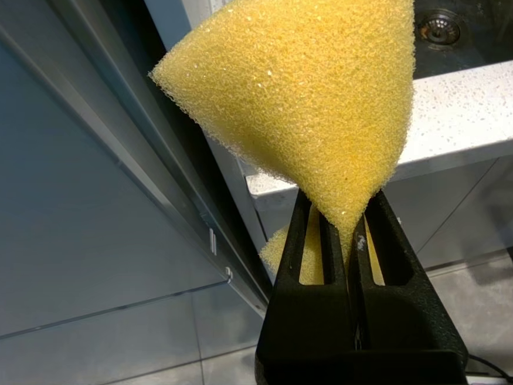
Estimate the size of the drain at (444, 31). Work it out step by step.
Physical span ≈ 9.0 cm
Edges: (423, 17), (458, 41)
Span in the image = √((458 - 423)² + (41 - 17)²) = 42 px
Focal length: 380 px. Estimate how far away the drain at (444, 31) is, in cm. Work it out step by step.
Distance = focal length × physical span / span in the image = 380 × 9.0 / 42 = 81.4 cm
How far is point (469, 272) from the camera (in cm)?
102.5
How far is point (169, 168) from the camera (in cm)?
25.7
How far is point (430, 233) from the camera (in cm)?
66.7
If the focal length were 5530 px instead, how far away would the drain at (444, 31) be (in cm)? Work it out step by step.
Distance = focal length × physical span / span in the image = 5530 × 9.0 / 42 = 1185.0 cm
